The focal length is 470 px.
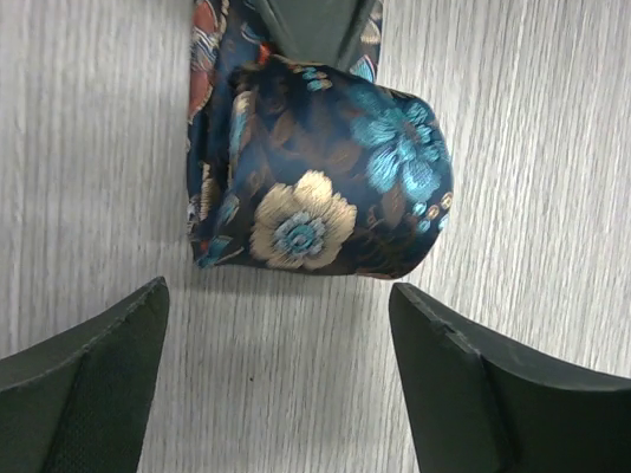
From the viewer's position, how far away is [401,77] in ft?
0.55

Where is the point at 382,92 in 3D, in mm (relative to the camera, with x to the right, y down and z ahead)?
(18, -39, 126)

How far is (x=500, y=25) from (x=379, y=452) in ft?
0.55

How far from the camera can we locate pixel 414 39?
166mm

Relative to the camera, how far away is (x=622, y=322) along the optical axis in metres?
0.20

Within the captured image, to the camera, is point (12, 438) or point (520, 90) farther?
point (520, 90)

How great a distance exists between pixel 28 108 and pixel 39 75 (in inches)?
0.43

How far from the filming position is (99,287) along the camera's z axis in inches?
5.97

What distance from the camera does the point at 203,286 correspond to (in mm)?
159

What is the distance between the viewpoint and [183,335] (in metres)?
0.16

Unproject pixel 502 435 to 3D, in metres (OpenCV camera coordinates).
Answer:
(0.030, 0.032, 0.076)

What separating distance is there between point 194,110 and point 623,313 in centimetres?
18.7

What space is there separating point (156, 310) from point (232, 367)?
0.04 meters

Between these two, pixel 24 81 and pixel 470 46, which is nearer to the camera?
pixel 24 81

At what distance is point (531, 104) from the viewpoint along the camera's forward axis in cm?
17.8

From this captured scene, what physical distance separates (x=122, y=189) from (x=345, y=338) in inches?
3.70

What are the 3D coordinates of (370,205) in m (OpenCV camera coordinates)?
(0.014, -0.008, 0.118)

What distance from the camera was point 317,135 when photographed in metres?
0.11

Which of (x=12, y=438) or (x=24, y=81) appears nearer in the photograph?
(x=12, y=438)

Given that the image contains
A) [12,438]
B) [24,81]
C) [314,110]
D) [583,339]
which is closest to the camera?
[12,438]

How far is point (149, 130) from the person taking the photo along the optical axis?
0.493 ft

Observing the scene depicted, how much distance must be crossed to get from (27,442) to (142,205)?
0.10 m

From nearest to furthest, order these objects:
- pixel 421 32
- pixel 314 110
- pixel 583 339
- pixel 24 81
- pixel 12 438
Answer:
pixel 12 438 → pixel 314 110 → pixel 24 81 → pixel 421 32 → pixel 583 339
